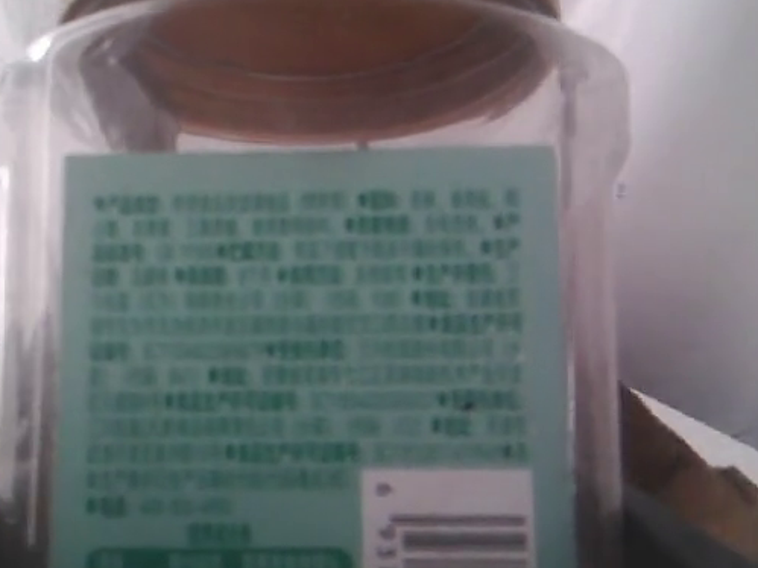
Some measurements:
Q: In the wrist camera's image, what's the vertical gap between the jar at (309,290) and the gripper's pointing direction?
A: 49 mm up
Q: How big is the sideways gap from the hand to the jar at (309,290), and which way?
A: 2 mm to the right
